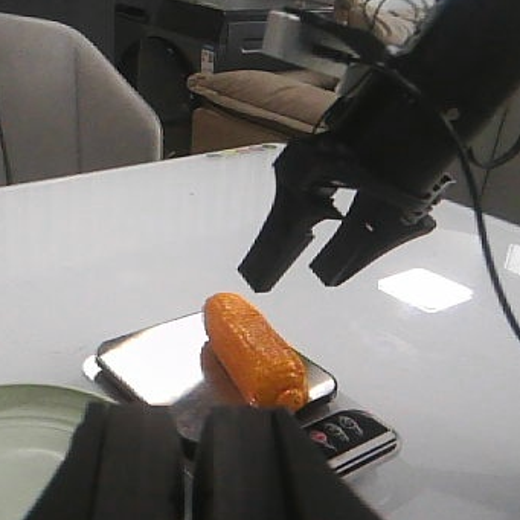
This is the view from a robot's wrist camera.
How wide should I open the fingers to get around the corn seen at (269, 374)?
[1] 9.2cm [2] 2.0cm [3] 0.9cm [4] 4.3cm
4
